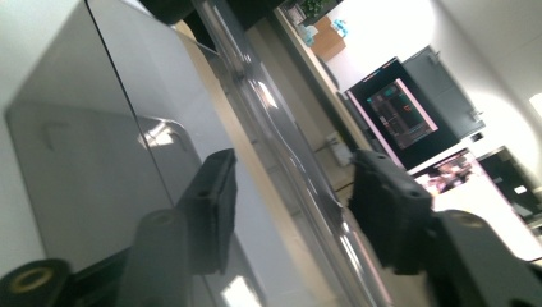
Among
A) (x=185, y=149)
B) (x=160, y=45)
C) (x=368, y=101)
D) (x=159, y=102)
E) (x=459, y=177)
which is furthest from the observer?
(x=368, y=101)

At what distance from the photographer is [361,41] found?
395.7 centimetres

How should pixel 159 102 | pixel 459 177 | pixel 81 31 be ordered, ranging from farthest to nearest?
1. pixel 459 177
2. pixel 159 102
3. pixel 81 31

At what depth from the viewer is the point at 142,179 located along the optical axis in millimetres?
116

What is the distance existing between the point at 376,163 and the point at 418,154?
1.67 metres

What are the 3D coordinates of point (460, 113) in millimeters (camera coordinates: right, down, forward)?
(2437, -509, 3530)

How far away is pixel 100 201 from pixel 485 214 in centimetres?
174.7

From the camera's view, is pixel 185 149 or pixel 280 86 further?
pixel 280 86

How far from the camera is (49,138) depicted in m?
0.15

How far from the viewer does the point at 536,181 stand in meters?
3.15

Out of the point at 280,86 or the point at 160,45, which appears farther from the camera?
the point at 280,86

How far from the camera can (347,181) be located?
1.40 metres

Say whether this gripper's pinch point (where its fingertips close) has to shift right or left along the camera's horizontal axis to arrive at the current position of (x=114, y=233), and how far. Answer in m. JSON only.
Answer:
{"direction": "left", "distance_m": 0.080}

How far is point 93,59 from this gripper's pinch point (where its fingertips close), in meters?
0.11

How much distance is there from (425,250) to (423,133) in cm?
169.1

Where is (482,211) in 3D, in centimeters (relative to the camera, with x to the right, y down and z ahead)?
(107.9, 29.9, 140.2)

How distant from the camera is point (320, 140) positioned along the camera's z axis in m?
1.42

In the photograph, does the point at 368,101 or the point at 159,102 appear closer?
the point at 159,102

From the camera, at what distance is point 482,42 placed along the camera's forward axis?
10.873 ft

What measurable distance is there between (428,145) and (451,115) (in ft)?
8.44

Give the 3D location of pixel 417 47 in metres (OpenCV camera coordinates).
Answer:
(1.953, -1.396, 3.670)

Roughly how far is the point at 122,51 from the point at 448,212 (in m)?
0.21

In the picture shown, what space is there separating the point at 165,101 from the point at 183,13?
148 mm

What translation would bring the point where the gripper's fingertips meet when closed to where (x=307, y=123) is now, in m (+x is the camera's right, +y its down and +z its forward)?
(0.185, -0.161, 1.348)

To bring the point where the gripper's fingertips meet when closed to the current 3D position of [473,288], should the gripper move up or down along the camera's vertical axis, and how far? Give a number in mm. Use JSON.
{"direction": "down", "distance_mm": 16}

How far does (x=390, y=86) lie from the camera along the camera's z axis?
5.325 feet

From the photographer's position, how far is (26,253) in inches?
5.66
